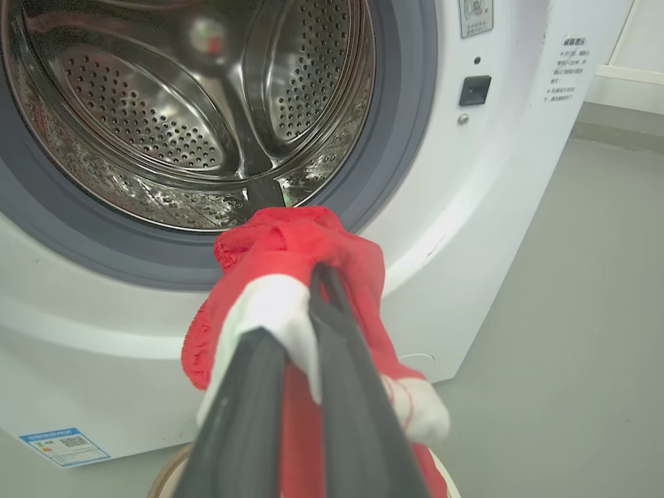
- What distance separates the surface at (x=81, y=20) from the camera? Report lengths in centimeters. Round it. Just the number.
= 45
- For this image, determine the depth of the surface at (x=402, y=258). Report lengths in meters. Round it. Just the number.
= 0.37
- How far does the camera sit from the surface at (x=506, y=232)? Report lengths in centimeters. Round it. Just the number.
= 37
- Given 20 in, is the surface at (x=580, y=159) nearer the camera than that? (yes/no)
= no
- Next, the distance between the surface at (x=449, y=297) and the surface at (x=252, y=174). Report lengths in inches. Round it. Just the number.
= 18
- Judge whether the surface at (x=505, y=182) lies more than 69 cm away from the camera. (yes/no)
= no
